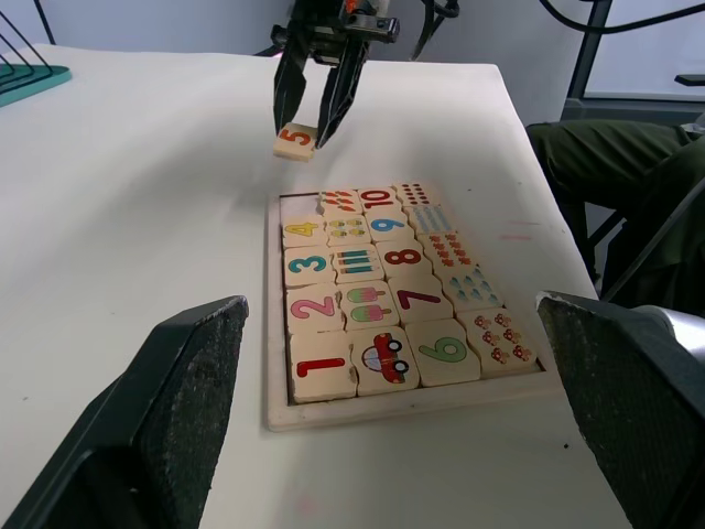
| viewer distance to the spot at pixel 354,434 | 16.8 cm |
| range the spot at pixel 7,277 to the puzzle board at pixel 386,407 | 22.4 cm |
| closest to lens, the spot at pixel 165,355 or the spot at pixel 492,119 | The spot at pixel 165,355 |
